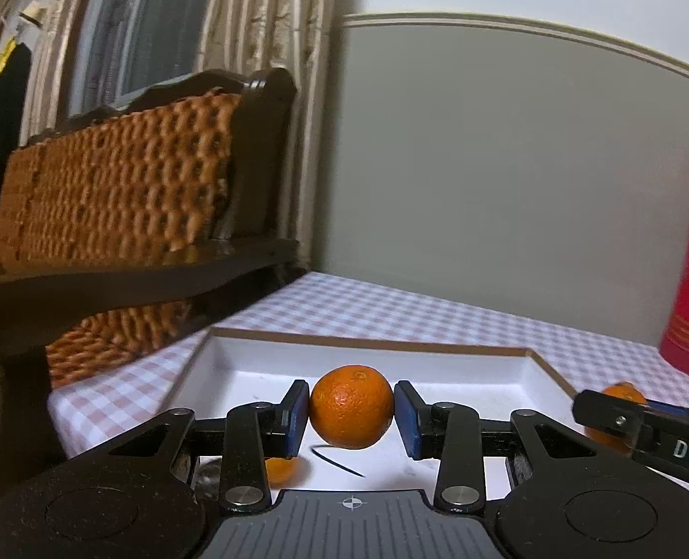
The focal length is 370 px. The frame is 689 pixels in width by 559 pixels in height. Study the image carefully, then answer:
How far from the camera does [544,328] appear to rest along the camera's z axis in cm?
53.2

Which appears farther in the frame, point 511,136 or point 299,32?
point 299,32

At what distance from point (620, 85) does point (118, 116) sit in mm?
1129

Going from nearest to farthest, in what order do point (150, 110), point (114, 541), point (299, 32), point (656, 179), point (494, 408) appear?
point (114, 541), point (494, 408), point (656, 179), point (299, 32), point (150, 110)

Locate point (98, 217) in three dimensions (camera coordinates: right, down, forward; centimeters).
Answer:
(-56.3, -15.0, 70.3)

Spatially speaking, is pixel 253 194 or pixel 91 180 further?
pixel 91 180

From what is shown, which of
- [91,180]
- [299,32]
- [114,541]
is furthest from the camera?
[91,180]

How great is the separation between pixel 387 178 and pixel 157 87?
61.1 cm

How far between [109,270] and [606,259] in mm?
735

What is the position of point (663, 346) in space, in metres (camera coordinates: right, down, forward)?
(0.540, 0.105, 0.442)

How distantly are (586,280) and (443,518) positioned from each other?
2.137 feet

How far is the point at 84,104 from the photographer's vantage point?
129.2 centimetres

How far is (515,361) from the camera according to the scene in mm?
344

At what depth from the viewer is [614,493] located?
0.157ft

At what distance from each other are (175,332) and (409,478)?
49.2 centimetres

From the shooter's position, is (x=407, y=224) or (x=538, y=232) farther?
(x=407, y=224)

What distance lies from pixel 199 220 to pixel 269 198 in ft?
0.488

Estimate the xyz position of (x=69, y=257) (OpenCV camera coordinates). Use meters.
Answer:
(-0.695, -0.066, 0.741)

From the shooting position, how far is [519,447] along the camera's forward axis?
7.7 centimetres

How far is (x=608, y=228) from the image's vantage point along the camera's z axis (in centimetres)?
52.1

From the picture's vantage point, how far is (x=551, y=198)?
0.557 metres

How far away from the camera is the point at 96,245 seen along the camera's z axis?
0.692 meters

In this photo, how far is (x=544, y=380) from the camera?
311 millimetres
